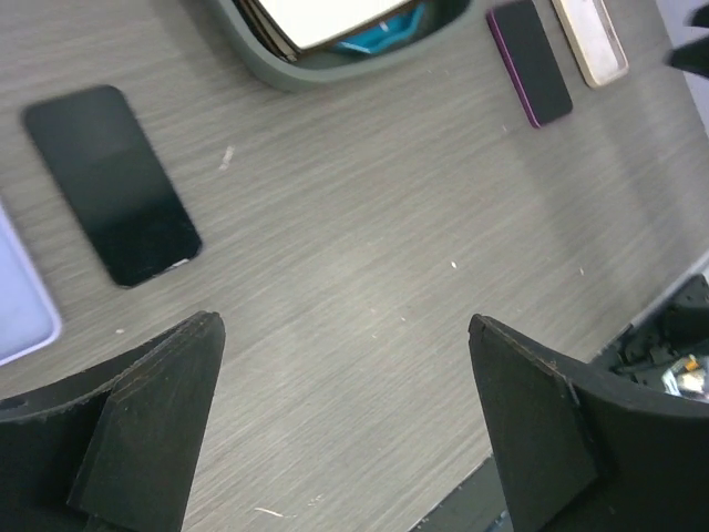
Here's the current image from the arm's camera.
### gripper to the black phone at (x=90, y=139): go left or go right?
left

### gripper to the lavender case at (x=30, y=324): go left or go right?
left

### How far does the arm still need to advance before the fingertips are even with the lavender case at (x=30, y=324), in cm?
8.0 cm

### Would moving the gripper 14 cm in its pointing direction leave it still before the black phone at (x=90, y=139)?
yes

